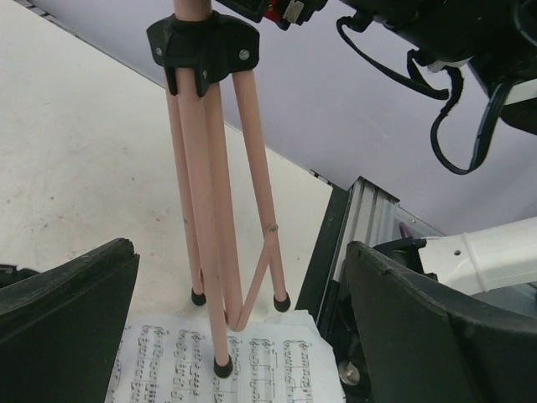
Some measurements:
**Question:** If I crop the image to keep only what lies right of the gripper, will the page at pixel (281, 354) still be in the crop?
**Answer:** yes

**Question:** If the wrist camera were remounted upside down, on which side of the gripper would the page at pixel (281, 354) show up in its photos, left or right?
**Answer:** left

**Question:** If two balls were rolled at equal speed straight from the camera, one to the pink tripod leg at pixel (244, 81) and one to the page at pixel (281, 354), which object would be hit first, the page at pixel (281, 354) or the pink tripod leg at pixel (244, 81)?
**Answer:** the pink tripod leg

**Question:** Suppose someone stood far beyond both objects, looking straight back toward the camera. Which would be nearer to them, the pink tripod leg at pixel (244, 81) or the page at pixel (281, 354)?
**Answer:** the page

